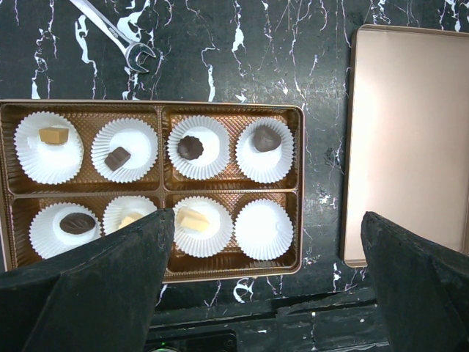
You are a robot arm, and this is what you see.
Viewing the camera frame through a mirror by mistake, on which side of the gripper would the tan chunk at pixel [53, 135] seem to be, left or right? Right.
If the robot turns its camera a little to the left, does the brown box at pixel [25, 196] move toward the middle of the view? Yes.
